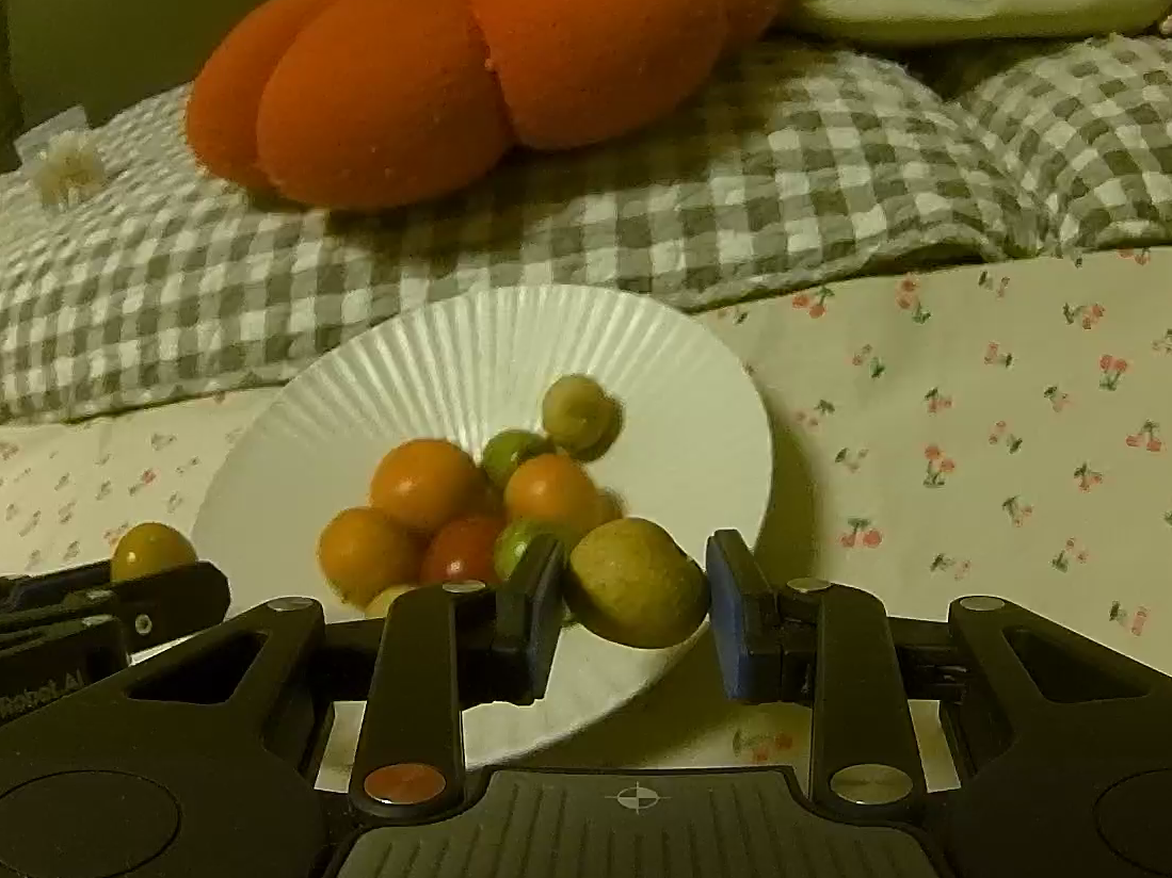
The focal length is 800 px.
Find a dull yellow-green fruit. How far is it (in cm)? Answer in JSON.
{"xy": [637, 581], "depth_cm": 12.7}
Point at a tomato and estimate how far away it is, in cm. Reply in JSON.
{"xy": [151, 549], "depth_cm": 17.7}
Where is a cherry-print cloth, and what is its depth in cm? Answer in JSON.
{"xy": [1120, 435], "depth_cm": 25.7}
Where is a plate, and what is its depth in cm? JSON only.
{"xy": [448, 350], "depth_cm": 33.0}
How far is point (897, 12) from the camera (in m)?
0.453
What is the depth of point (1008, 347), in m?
0.300
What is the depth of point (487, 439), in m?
0.313
